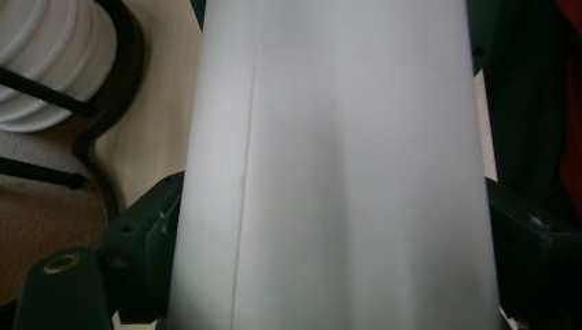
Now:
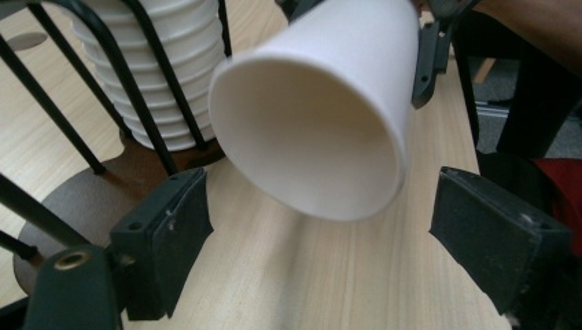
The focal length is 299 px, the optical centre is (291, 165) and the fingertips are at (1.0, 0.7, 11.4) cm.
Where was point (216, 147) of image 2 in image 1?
[107, 105]
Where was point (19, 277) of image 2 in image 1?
out of view
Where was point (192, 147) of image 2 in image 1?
[70, 117]
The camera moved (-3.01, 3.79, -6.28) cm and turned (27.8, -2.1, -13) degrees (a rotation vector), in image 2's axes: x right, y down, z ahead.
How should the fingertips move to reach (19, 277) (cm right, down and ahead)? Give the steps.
In image 1: out of view, so can't triangulate
Depth by eye ≈ 16.5 cm
Right of the camera = (x - centre x) * depth / focal length = (19 - 291) * 16.5 / 299 = -15.0 cm
Down from the camera = (y - centre y) * depth / focal length = (277 - 165) * 16.5 / 299 = 6.2 cm
From the fingertips = (right, down, depth) - fingertips = (-15.0, 6.2, 16.5) - (1.0, 0.7, 11.4) = (-16.0, 5.5, 5.1) cm
If I closed now, would that point be between the fingertips? no
